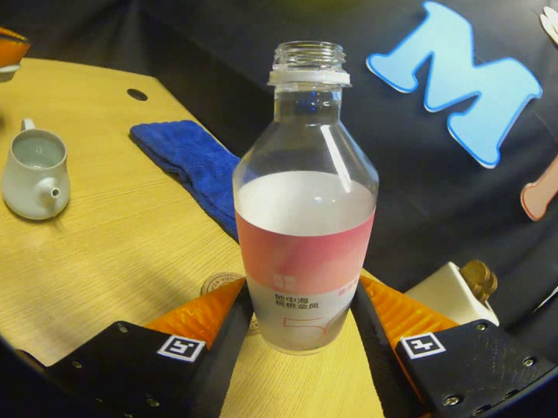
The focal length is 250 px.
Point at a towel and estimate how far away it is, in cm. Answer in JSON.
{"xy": [182, 149], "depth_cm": 38.3}
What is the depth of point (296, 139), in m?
0.081
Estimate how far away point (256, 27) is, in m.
0.505
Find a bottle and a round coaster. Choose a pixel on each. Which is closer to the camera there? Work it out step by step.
Bottle: pixel (307, 173), depth ≈ 7.8 cm
Round coaster: pixel (220, 277), depth ≈ 24.8 cm
Depths: 7.8 < 24.8
Answer: bottle
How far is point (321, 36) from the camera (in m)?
0.477
